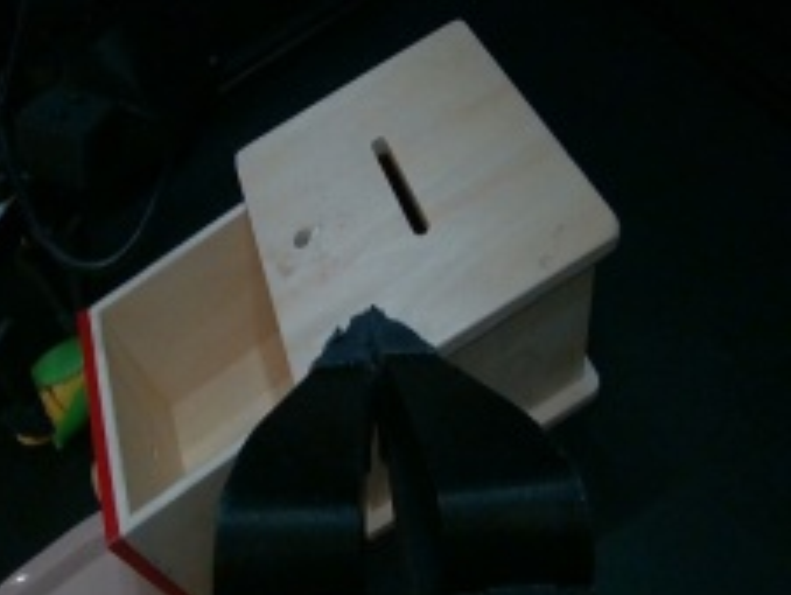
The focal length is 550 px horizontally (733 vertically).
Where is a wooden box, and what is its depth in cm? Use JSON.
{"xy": [428, 190], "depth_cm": 27.3}
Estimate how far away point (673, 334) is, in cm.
31.6
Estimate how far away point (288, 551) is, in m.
0.071
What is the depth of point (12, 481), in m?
0.399
